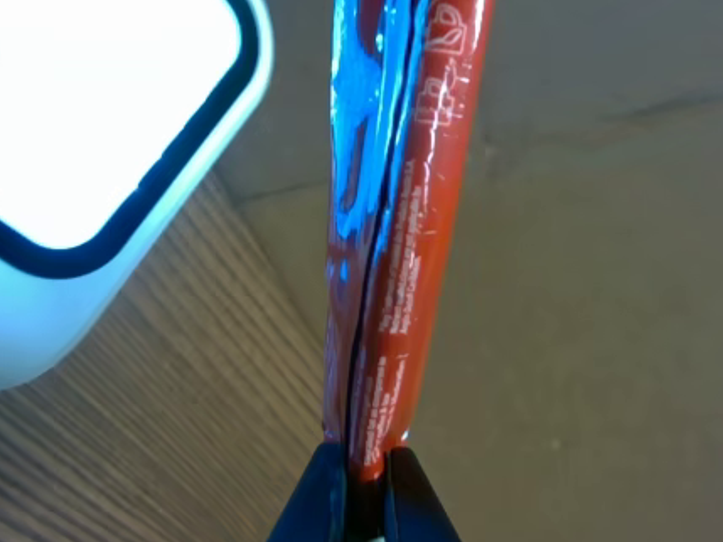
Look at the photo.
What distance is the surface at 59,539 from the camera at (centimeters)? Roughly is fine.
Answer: 17 cm.
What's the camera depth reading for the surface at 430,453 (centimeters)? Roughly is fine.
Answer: 36 cm.
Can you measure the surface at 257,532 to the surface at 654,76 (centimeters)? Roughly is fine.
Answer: 24 cm.
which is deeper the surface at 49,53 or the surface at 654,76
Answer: The surface at 654,76.
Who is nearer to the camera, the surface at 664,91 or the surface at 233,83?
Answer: The surface at 233,83.
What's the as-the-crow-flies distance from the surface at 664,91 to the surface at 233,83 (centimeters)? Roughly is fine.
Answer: 14 cm.
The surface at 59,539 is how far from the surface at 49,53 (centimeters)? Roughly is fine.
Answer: 14 cm.
